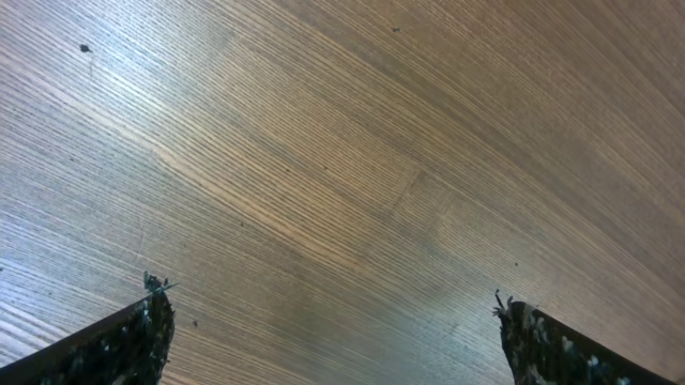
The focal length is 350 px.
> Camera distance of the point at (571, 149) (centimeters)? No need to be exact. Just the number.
30
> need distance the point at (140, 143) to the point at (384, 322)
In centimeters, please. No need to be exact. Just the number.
22
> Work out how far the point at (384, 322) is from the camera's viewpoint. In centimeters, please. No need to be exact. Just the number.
28
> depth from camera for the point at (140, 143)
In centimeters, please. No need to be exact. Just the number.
22
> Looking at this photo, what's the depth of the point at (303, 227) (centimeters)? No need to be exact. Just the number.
25
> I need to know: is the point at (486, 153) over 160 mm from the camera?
Yes.
